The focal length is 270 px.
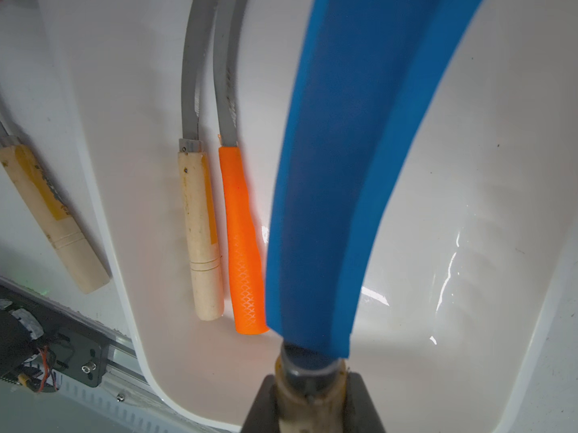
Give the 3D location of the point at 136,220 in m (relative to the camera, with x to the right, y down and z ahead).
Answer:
(-0.100, 0.003, 0.177)

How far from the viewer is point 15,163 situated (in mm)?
231

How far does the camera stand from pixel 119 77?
16.4cm

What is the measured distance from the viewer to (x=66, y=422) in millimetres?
341

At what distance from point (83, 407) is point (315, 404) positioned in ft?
1.347

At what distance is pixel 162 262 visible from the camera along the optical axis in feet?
0.641

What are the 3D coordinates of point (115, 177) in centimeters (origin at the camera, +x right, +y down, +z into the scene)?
(-10.4, -2.1, 16.3)

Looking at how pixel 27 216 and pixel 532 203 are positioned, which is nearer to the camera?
pixel 532 203

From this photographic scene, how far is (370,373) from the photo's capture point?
0.704 feet

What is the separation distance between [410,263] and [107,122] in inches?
8.52

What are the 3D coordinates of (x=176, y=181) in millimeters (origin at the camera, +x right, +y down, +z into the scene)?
(-84, -24, 204)

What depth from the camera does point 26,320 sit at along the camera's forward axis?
0.907 feet

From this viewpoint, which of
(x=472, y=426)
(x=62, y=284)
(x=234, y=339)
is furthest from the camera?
(x=62, y=284)

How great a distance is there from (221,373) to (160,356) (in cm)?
5.1

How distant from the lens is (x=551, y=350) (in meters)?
0.204

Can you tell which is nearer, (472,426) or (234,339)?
(472,426)

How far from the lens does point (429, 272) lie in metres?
0.200

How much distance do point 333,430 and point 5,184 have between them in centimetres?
33.8

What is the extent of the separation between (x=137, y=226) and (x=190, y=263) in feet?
0.167

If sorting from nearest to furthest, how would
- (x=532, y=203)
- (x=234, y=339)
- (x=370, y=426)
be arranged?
1. (x=370, y=426)
2. (x=532, y=203)
3. (x=234, y=339)

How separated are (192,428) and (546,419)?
350mm

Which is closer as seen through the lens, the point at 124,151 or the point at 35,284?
the point at 124,151

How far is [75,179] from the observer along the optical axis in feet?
0.775
